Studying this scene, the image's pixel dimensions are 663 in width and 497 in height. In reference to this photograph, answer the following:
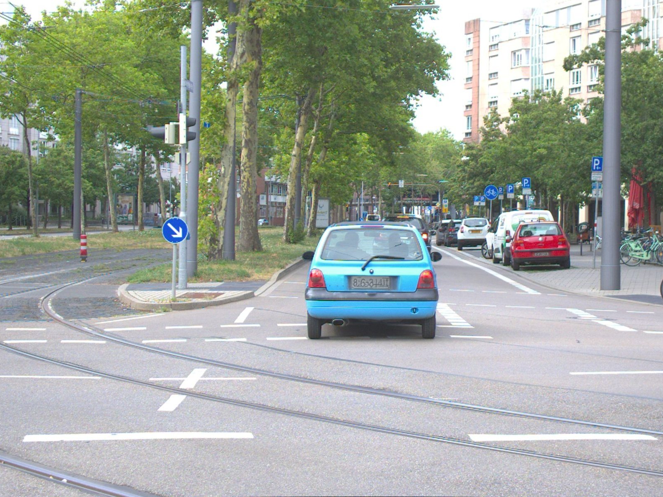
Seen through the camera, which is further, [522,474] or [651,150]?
[651,150]

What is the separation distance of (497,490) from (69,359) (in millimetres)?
8127

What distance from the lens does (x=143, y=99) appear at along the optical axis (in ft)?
255

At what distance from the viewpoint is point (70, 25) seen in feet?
256

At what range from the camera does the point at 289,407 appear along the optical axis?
38.3 feet

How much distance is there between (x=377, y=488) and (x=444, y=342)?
8.36 meters

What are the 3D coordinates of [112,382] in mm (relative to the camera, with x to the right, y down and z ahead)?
(-2052, 1245, 13308)

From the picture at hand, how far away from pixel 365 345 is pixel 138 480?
8.33 metres

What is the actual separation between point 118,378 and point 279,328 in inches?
210

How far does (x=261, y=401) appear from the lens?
39.7 ft

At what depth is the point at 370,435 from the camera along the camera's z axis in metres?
10.3

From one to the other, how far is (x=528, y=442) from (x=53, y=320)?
12.0m

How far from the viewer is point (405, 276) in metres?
16.2

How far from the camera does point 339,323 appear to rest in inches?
638

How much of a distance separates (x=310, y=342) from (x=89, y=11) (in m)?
63.9

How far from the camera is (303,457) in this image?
30.0 ft

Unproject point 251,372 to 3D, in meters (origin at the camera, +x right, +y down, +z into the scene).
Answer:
(-0.80, 1.23, 14.17)

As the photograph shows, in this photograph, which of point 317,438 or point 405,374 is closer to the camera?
point 317,438

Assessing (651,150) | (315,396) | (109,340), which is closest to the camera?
(315,396)

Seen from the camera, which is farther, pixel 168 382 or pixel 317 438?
pixel 168 382

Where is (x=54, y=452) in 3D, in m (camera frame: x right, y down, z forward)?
(-1.82, 1.33, 9.36)

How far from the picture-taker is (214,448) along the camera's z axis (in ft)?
31.4

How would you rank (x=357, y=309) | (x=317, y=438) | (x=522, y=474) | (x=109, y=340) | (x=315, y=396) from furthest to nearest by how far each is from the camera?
(x=109, y=340) → (x=357, y=309) → (x=315, y=396) → (x=317, y=438) → (x=522, y=474)
